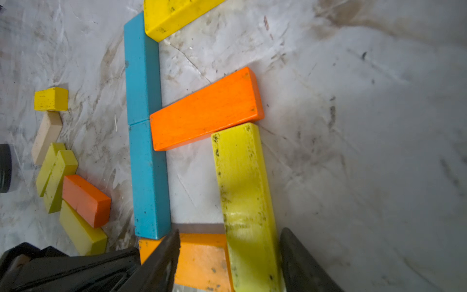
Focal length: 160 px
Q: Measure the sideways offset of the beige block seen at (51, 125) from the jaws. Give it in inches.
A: 10.5in left.
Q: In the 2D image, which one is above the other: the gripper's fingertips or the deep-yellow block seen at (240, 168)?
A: The deep-yellow block seen at (240, 168).
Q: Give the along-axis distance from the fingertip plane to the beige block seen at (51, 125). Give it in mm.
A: 163mm.
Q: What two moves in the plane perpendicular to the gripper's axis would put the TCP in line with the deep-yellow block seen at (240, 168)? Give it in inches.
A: 0.2in right and 1.4in up.
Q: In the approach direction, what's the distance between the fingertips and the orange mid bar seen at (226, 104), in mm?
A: 37mm.
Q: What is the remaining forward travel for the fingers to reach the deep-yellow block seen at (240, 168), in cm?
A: 1.6cm.
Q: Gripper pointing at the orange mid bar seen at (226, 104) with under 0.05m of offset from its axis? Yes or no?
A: No.
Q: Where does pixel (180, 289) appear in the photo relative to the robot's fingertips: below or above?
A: Below.
